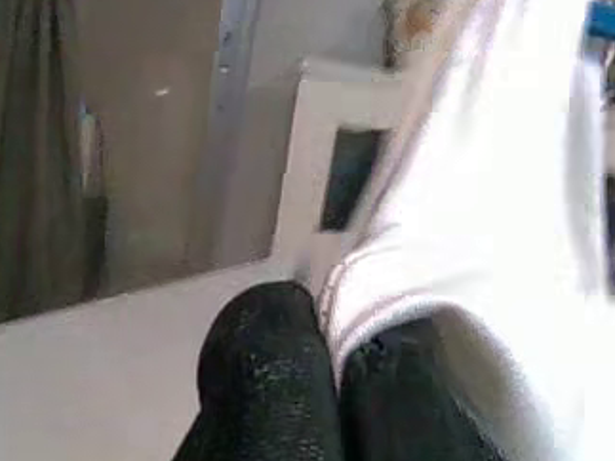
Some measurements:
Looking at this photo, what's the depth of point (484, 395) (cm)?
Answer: 8.3 centimetres
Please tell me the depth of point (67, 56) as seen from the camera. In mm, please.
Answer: 1278 millimetres
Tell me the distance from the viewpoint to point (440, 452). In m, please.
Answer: 0.064 metres
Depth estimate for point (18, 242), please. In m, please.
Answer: 1.331 metres
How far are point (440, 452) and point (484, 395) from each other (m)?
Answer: 0.021 metres
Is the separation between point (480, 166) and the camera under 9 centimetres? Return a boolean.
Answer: False
